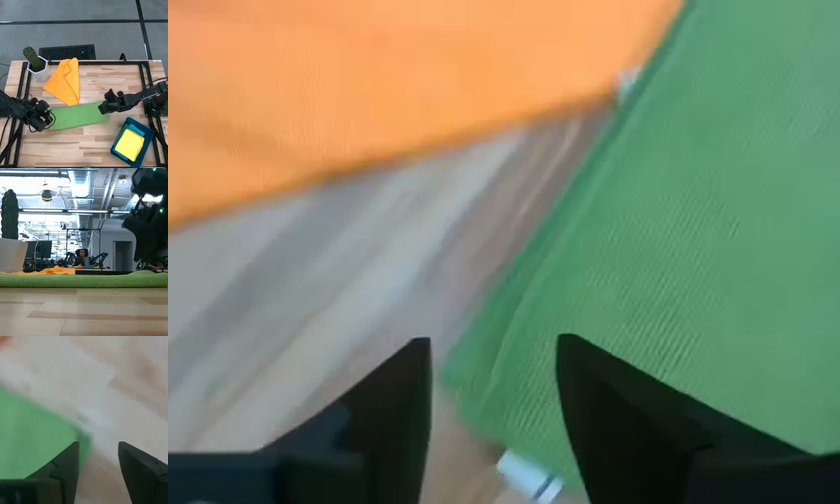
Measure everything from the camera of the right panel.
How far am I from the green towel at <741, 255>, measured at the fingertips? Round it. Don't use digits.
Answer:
twelve centimetres
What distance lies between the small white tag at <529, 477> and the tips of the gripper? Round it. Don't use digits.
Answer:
seven centimetres
